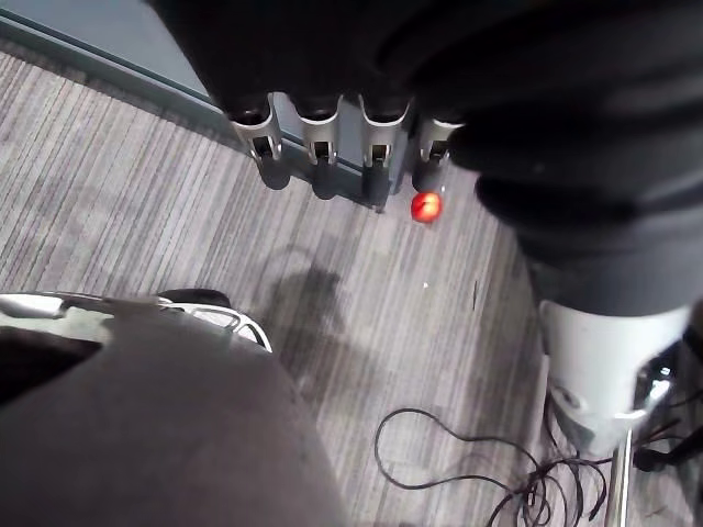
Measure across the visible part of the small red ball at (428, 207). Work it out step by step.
Actual span ≈ 6.0 cm
Edges: (411, 207), (442, 207)
Apparent span = 442 − 411 = 31 px
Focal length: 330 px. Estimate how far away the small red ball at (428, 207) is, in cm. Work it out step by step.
Distance = focal length × actual span ÷ apparent span = 330 × 6.0 ÷ 31 = 63.9 cm
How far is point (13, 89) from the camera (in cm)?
51.1
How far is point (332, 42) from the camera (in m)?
0.064
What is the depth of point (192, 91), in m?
0.493
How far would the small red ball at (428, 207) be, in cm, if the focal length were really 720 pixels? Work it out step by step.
Distance = focal length × actual span ÷ apparent span = 720 × 6.0 ÷ 31 = 139.4 cm
